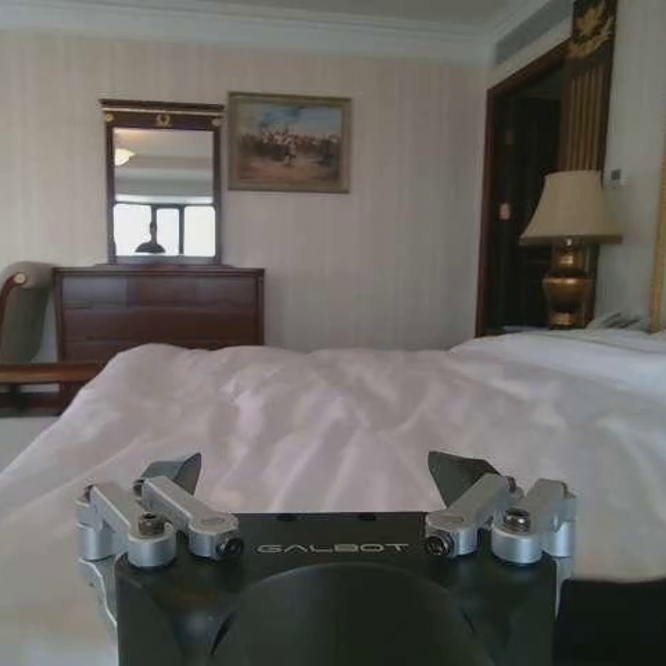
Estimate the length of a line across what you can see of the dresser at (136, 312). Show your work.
True span ~ 114.1 cm
Edges: (56, 312), (262, 312)
Span in pixels = 262 - 56 = 206 px
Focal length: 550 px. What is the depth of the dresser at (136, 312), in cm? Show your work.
Distance from the camera = focal length * true span / span in pixels = 550 * 114.1 / 206 = 304.6 cm
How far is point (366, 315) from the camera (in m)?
3.789
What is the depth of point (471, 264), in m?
3.870
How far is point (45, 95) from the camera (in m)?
3.293
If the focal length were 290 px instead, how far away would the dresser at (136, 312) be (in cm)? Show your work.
Distance from the camera = focal length * true span / span in pixels = 290 * 114.1 / 206 = 160.6 cm
